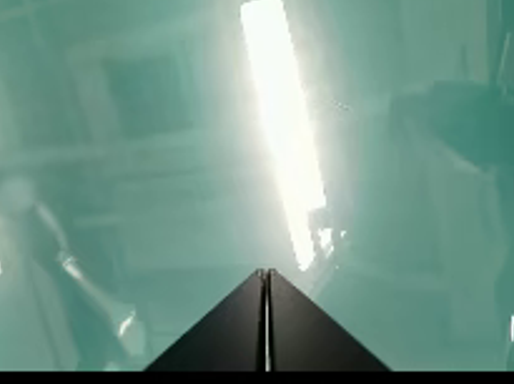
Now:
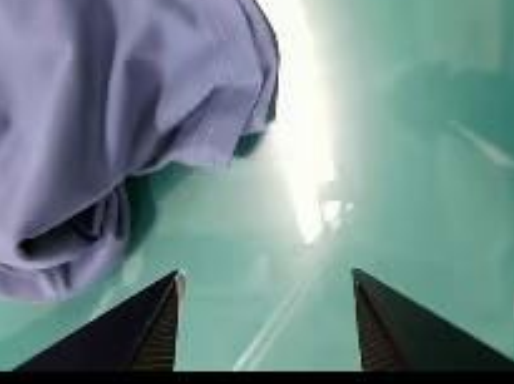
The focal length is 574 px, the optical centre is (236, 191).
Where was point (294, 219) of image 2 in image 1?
[288, 247]
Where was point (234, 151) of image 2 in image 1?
moved
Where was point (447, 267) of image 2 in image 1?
[440, 291]
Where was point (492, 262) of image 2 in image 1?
[484, 285]
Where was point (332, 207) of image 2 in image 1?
[325, 233]
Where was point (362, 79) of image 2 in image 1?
[350, 108]
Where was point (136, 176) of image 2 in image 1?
hidden
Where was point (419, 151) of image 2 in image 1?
[408, 177]
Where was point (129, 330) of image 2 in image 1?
on the gripper
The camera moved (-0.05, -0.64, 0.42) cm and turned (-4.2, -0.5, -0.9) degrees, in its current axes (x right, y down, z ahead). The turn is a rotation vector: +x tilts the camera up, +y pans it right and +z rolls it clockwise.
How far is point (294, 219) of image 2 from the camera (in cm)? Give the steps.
In image 1: (288, 247)
Lens distortion: small
Without the rotation = (288, 247) rotated by (4.2, 0.5, 0.9) degrees = (292, 206)
Disparity in y = 206 - 219 = -13 px
Pixels from centre = 206 - 191 = 15 px
Depth = (focal length × move down - pixels from centre × move ahead) / disparity = (574 × (-0.64) - 15 × 0.42) / (-13) = (-367.36 - 6.3) / (-13) = -373.66 / (-13) = 28.7 cm
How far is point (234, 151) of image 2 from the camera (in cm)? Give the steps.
In image 1: it moved, so can't triangulate
Estimated depth ≈ 29.1 cm
